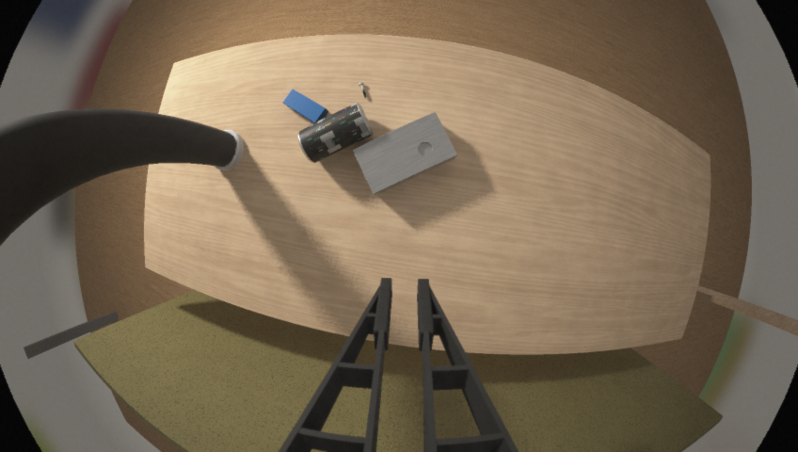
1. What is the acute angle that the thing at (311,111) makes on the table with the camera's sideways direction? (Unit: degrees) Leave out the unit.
35
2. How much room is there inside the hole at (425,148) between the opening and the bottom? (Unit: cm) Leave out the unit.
0.5
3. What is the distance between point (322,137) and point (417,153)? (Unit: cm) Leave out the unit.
16.1
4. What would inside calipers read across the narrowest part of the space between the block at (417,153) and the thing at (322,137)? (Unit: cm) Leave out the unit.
1.2
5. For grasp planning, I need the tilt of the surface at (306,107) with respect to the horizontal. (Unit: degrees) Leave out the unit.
0
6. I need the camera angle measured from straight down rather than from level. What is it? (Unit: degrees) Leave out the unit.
5
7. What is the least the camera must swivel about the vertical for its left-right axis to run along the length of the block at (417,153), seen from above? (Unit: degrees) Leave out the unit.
25
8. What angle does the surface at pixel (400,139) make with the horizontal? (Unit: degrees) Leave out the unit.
0
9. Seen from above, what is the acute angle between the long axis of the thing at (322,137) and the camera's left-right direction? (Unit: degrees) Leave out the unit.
23
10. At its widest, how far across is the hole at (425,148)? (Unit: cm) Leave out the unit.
2.4
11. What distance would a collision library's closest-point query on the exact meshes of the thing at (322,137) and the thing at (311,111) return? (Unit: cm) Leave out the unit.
1.1
